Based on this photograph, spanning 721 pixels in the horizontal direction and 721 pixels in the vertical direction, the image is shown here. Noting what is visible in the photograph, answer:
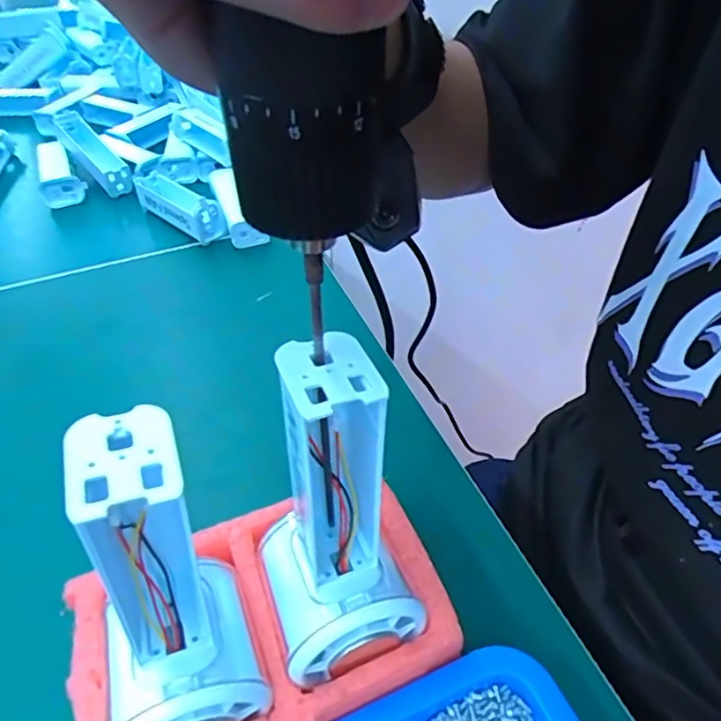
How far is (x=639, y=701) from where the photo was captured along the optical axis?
283 millimetres

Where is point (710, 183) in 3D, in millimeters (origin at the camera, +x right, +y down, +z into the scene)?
(132, -66, 219)

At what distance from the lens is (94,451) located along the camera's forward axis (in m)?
0.14

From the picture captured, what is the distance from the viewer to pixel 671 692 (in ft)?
0.92

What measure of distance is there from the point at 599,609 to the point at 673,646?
37mm

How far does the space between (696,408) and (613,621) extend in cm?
13.0

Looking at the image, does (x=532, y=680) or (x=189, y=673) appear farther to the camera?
(x=532, y=680)

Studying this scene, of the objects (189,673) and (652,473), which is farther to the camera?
(652,473)

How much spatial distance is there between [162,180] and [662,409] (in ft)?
1.55

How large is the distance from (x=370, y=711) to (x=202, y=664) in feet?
0.23

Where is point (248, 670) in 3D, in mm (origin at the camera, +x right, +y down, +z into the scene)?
(-40, 110, 205)

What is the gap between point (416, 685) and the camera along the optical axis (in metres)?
0.23

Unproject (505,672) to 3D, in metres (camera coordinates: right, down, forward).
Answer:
(0.058, 0.126, 0.234)

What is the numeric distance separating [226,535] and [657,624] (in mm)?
222

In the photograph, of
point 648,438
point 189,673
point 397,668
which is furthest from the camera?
point 648,438

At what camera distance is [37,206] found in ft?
1.92

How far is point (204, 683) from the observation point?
0.19 meters

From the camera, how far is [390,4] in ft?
0.30

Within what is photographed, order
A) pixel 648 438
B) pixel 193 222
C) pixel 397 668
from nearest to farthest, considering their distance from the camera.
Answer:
pixel 397 668 < pixel 648 438 < pixel 193 222

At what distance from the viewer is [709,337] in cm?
23.8

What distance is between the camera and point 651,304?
0.843 feet

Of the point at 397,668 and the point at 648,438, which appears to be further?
the point at 648,438

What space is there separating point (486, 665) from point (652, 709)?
11.0 cm
